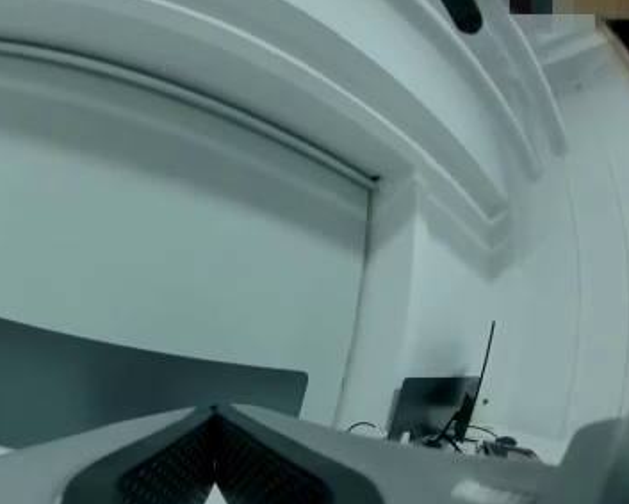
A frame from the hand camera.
Operator: Need to know the nearer one: the spot at pixel (x=471, y=264) or the spot at pixel (x=218, y=380).
Robot: the spot at pixel (x=218, y=380)
Operator: Tell me how far into the scene the spot at pixel (x=401, y=364) sits, measured from the camera.
Robot: around 944 mm
Operator: Work out how far the spot at pixel (x=91, y=387) is from the camera's viewpoint.
Robot: around 318 mm
Operator: Range to the spot at pixel (x=389, y=257)?
Robot: around 1114 mm
Operator: How far off is the spot at pixel (x=27, y=408) from whoever took this picture?
Robot: around 236 mm
Operator: Depth of the spot at pixel (x=139, y=95) from the viewer?
Robot: around 674 mm
